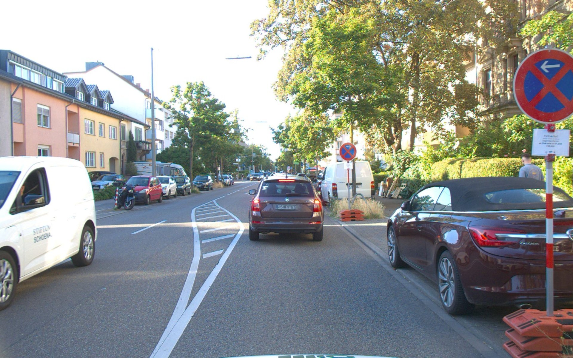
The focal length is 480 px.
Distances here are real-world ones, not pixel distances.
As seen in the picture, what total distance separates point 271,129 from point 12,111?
38542mm

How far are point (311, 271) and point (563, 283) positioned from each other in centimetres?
396

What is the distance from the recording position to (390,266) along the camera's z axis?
827cm

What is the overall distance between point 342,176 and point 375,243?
9.28 m

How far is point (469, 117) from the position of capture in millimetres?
25971

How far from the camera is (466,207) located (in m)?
5.27

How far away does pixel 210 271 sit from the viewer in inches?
298

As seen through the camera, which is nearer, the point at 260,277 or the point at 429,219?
the point at 429,219

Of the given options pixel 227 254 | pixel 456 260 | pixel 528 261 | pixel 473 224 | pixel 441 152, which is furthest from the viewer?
pixel 441 152

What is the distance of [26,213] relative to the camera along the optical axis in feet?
20.4

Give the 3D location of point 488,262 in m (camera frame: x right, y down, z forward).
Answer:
(1.90, 0.79, 4.66)

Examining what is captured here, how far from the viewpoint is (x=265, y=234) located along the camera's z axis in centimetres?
1055

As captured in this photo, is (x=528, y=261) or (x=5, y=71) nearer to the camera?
(x=528, y=261)

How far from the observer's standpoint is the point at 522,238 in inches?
179

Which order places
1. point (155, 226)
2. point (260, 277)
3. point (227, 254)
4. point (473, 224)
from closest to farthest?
point (473, 224)
point (260, 277)
point (227, 254)
point (155, 226)

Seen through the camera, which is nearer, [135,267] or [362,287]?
[362,287]

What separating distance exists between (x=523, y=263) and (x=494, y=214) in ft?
1.72

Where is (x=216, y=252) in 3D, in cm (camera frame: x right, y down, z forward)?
(-147, 143, 943)

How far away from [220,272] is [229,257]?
1260mm

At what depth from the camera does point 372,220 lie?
15718mm

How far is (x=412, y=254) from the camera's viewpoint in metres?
8.47

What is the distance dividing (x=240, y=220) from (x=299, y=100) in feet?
15.4

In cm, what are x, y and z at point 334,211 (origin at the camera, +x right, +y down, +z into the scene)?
(163, 126, 1788)
